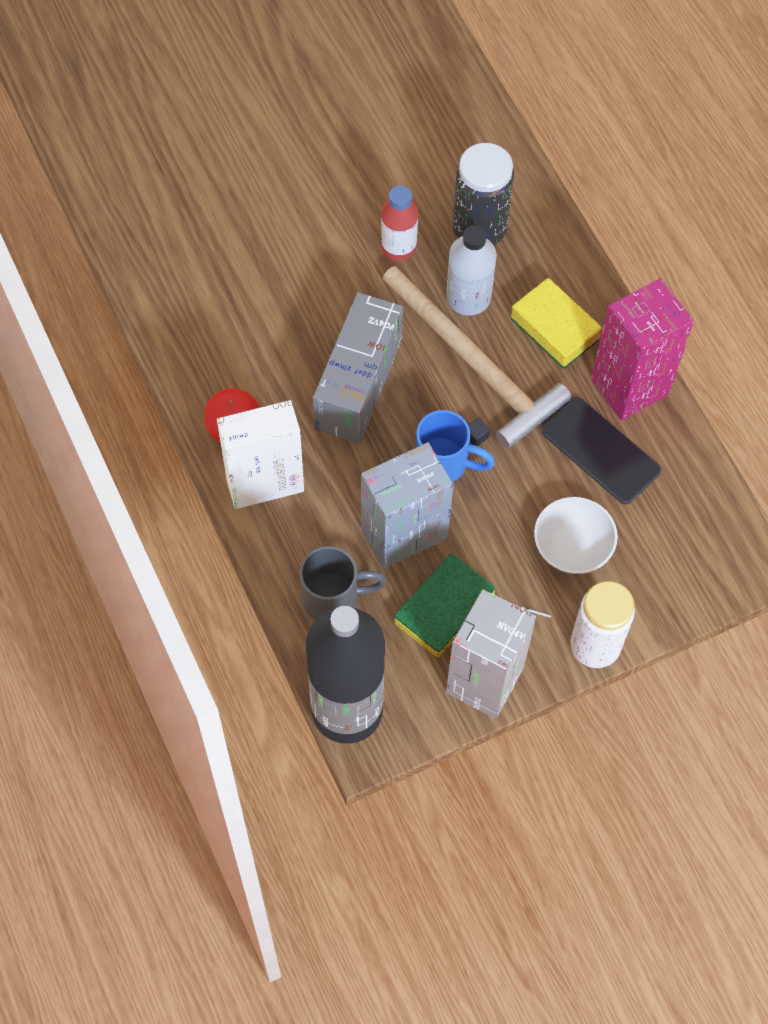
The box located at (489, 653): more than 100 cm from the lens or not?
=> Yes.
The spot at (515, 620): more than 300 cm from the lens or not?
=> No.
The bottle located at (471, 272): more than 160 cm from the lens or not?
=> Yes.
